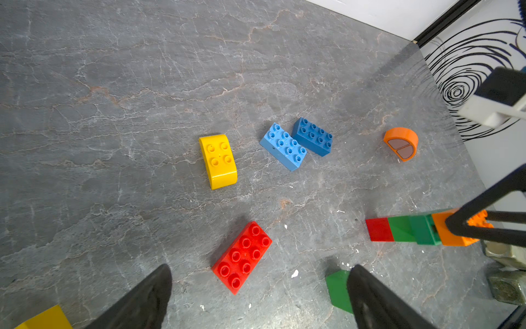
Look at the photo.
The straight-line distance between the gripper tips and the red oblong studded plastic brick at (242, 256) is 10.8 cm.
